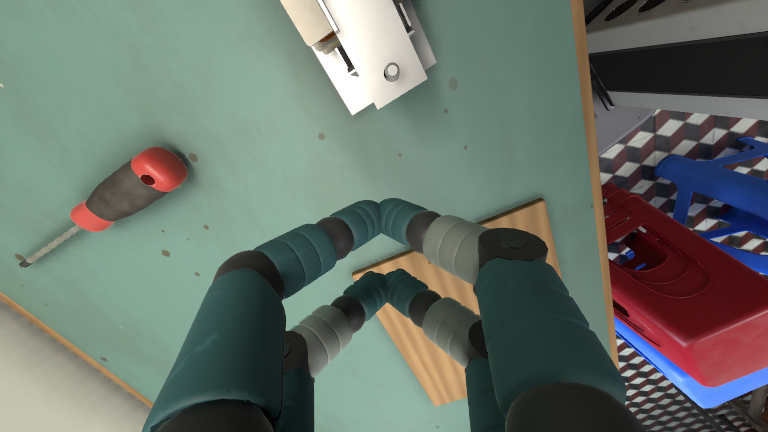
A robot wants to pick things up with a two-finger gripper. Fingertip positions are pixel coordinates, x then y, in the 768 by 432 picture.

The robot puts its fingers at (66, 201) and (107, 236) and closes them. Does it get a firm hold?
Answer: No

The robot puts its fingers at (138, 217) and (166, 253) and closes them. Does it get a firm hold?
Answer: No

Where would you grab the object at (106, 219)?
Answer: [[108, 161], [163, 214]]

